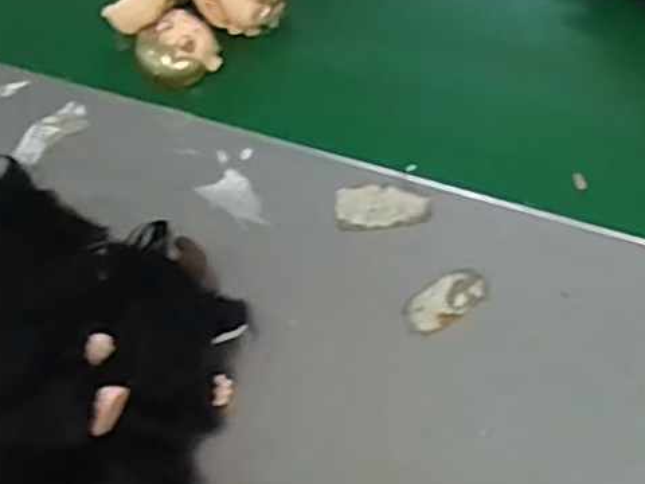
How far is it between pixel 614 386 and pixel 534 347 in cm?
3.8

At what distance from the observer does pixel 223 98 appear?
0.502 metres

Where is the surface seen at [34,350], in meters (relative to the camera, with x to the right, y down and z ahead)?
(-0.112, 0.042, 0.326)

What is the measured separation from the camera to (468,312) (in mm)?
369

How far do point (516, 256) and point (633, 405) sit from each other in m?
0.086

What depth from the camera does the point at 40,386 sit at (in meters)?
0.321

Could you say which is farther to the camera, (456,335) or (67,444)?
(456,335)

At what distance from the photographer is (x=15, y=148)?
44.9cm

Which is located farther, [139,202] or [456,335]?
[139,202]

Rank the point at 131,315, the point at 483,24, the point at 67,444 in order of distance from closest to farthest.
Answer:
the point at 67,444 < the point at 131,315 < the point at 483,24

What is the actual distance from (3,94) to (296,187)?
0.184m

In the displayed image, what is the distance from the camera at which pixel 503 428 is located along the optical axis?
33.8cm

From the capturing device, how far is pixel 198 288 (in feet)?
1.236

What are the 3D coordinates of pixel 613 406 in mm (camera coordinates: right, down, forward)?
(125, 71, 338)

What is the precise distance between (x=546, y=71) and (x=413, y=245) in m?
0.186

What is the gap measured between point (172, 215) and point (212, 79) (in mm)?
120

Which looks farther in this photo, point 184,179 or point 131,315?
point 184,179

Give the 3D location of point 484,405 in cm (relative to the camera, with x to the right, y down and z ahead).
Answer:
(7.0, 7.1, 34.5)

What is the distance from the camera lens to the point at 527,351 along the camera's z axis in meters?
0.354

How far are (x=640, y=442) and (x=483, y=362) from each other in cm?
7.4

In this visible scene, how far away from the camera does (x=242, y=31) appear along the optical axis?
0.504 meters

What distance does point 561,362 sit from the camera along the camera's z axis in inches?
13.79

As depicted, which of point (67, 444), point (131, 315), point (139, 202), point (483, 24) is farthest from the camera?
point (483, 24)
